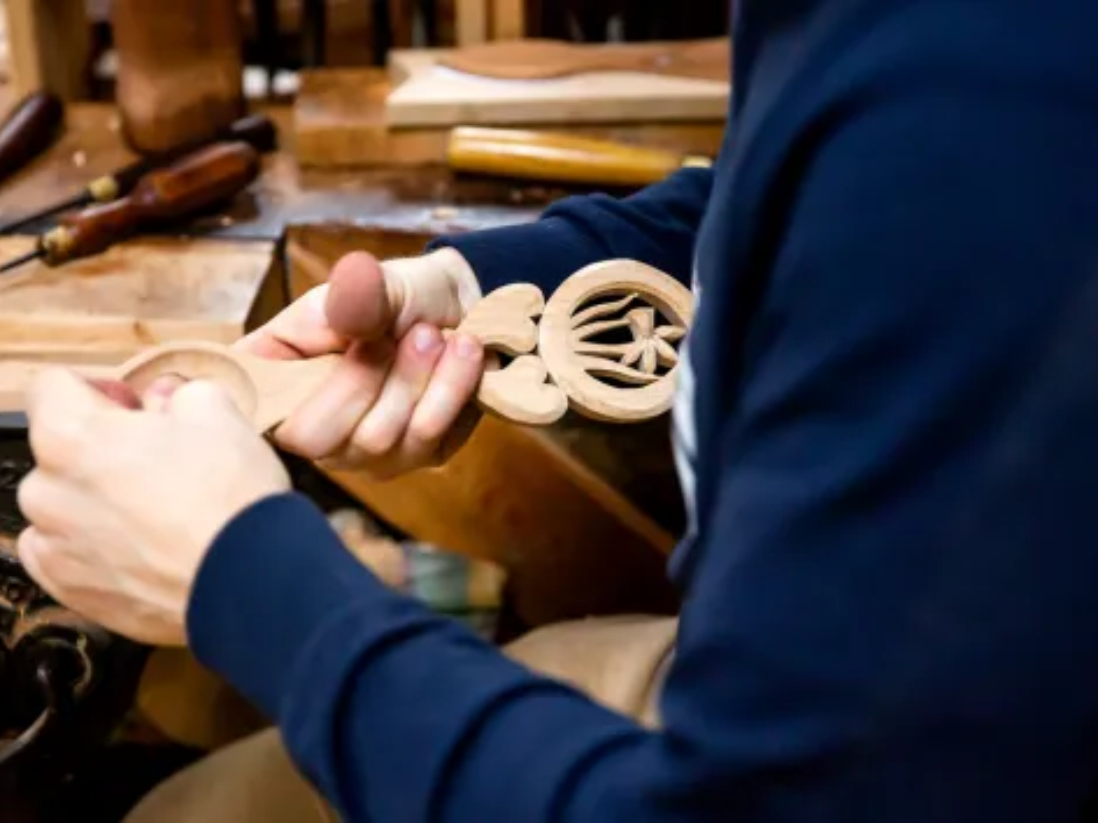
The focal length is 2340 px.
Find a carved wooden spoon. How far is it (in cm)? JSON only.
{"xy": [508, 335], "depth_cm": 90.4}
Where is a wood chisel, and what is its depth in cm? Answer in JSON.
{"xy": [124, 180], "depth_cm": 127.5}
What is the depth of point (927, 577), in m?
0.645
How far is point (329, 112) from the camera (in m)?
1.343
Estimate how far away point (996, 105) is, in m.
0.635
